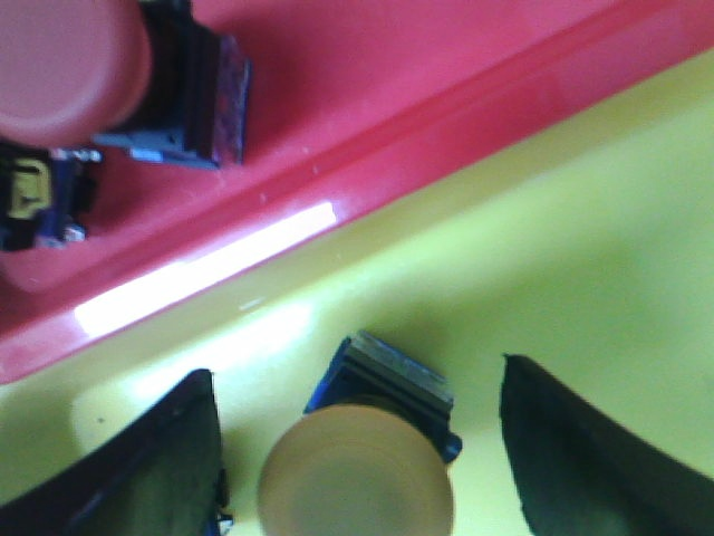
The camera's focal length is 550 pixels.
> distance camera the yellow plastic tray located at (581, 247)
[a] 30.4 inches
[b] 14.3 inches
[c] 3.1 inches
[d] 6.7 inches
[d]
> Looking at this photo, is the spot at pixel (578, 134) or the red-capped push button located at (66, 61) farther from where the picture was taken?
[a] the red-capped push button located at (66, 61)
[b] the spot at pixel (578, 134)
[b]
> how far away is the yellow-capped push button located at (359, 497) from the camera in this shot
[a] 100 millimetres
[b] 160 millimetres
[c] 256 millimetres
[a]
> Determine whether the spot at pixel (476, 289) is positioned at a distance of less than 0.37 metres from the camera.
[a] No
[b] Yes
[b]
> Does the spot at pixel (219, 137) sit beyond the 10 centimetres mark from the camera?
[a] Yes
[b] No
[a]
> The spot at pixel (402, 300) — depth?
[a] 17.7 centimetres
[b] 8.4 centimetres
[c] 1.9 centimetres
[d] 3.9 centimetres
[a]
